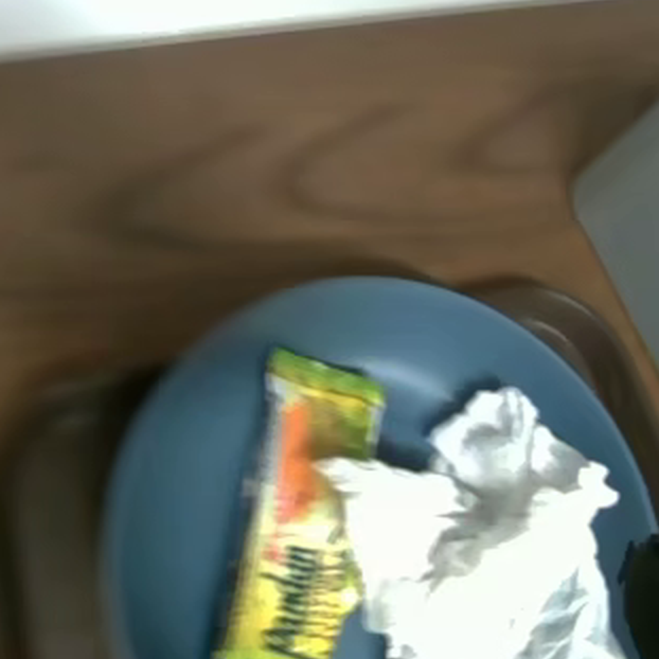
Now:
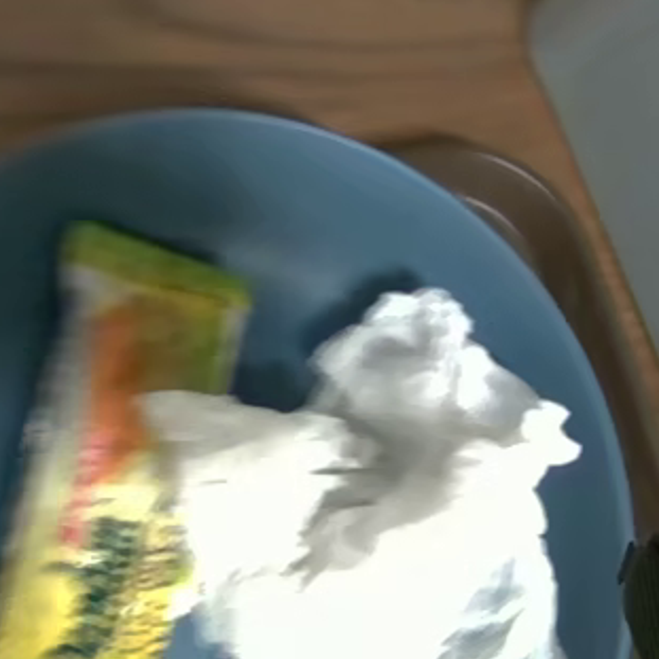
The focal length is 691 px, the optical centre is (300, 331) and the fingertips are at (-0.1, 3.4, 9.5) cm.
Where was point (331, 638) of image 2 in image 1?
[452, 625]
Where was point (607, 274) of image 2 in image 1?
[645, 375]
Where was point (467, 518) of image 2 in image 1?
[542, 541]
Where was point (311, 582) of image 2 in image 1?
[437, 587]
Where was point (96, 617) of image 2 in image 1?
[289, 613]
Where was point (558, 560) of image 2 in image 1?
[607, 574]
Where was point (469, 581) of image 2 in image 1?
[545, 588]
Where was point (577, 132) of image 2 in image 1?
[615, 270]
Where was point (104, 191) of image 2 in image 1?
[290, 331]
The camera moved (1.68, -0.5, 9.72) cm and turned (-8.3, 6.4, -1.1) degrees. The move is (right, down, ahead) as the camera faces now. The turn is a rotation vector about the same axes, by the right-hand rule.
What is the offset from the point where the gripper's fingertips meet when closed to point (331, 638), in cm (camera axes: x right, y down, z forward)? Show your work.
In image 1: (452, 625)
Lens distortion: small
With the camera's turn undone = (452, 625) rotated by (8.3, -6.4, 1.1) degrees = (363, 511)
Parallax in y = 511 - 638 = -127 px
Pixels from centre = 511 - 331 = 180 px
Depth = (focal length · move down - pixels from centre · move ahead) / parallax = (691 · (-0.5) - 180 · 9.72) / (-127) = (-345.5 - 1749.6) / (-127) = -2095.1 / (-127) = 16.5 cm
Right of the camera = (x - centre x) · depth / focal length = (331 - 300) · 16.5 / 691 = 0.7 cm
Down from the camera = (y - centre y) · depth / focal length = (638 - 331) · 16.5 / 691 = 7.3 cm
From the fingertips = (right, down, depth) - fingertips = (0.7, 7.3, 16.5) - (-0.1, 3.4, 9.5) = (0.8, 3.9, 7.0) cm
If I closed now, would that point be between the fingertips? no
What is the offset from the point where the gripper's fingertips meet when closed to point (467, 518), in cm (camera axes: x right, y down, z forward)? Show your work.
In image 1: (542, 541)
Lens distortion: small
With the camera's turn undone = (542, 541) rotated by (8.3, -6.4, 1.1) degrees = (449, 434)
Parallax in y = 434 - 518 = -84 px
Pixels from centre = 434 - 331 = 103 px
Depth = (focal length · move down - pixels from centre · move ahead) / parallax = (691 · (-0.5) - 103 · 9.72) / (-84) = (-345.5 - 1001.16) / (-84) = -1346.66 / (-84) = 16.0 cm
Right of the camera = (x - centre x) · depth / focal length = (467 - 300) · 16.0 / 691 = 3.9 cm
Down from the camera = (y - centre y) · depth / focal length = (518 - 331) · 16.0 / 691 = 4.3 cm
From the fingertips = (right, down, depth) - fingertips = (3.9, 4.3, 16.0) - (-0.1, 3.4, 9.5) = (4.0, 0.9, 6.5) cm
If I closed now, would that point be between the fingertips? no
